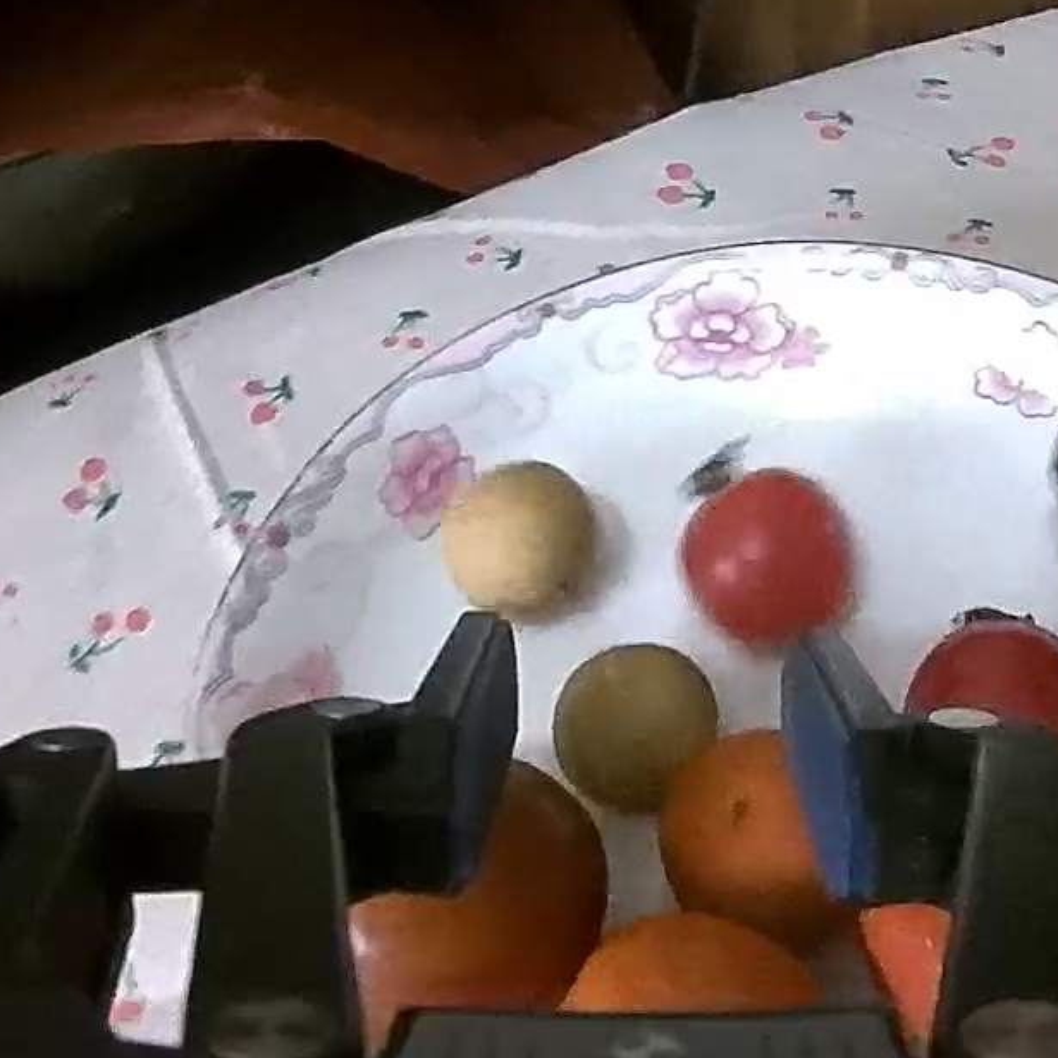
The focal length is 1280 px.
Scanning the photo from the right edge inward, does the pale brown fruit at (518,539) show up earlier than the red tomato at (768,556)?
no
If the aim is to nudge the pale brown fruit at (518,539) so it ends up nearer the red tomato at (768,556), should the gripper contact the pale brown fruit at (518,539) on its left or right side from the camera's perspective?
left
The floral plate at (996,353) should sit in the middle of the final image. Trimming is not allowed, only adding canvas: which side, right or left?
right
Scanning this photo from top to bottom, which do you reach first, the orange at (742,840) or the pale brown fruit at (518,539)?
the pale brown fruit
